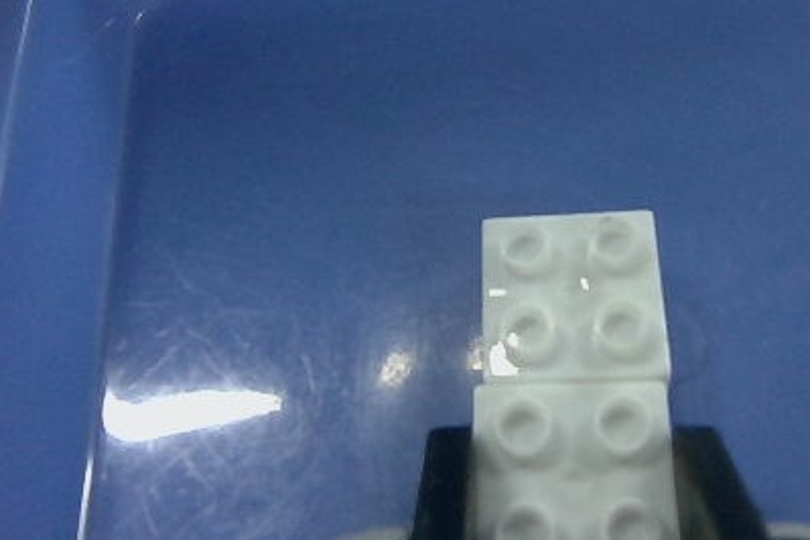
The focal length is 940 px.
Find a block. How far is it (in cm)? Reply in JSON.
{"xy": [573, 309], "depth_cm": 16.5}
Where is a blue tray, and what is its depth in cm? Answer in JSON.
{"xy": [808, 3], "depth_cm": 22.7}
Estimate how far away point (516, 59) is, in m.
0.223
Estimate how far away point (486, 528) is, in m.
0.143
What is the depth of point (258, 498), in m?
0.170
